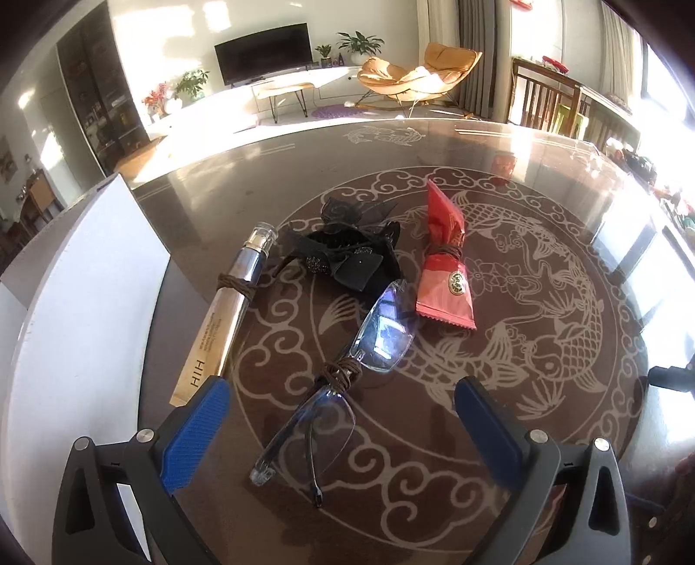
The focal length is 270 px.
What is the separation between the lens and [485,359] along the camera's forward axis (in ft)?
0.472

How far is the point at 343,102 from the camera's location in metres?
2.037

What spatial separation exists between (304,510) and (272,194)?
282mm

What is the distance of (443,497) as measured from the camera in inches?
4.09

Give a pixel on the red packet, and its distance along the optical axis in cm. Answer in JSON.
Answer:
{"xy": [445, 270], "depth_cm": 13.5}

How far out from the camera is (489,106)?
1.700m

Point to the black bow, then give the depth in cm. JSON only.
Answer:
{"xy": [348, 252], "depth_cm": 16.4}

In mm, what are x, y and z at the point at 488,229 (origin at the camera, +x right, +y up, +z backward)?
(131, 67, -206)

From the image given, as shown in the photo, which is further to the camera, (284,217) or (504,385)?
(284,217)

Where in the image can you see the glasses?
(343, 374)

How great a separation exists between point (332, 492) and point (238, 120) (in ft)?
9.368

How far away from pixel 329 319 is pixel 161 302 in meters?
0.151

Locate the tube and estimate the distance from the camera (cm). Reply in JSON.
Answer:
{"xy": [233, 309], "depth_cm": 15.8}

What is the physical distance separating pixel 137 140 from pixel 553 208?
3396 millimetres

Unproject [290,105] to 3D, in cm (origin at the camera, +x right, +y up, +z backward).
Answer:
(-46.5, 185.0, -196.6)

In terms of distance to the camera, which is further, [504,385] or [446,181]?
[446,181]

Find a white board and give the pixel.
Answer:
[83, 304]

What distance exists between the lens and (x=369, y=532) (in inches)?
3.87

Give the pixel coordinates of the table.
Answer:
(572, 409)

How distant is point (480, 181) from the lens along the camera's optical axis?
0.825 feet

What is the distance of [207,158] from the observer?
1.237 feet

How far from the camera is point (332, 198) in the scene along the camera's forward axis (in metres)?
0.232

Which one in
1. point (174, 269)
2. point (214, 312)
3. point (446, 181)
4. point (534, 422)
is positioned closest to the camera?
point (534, 422)
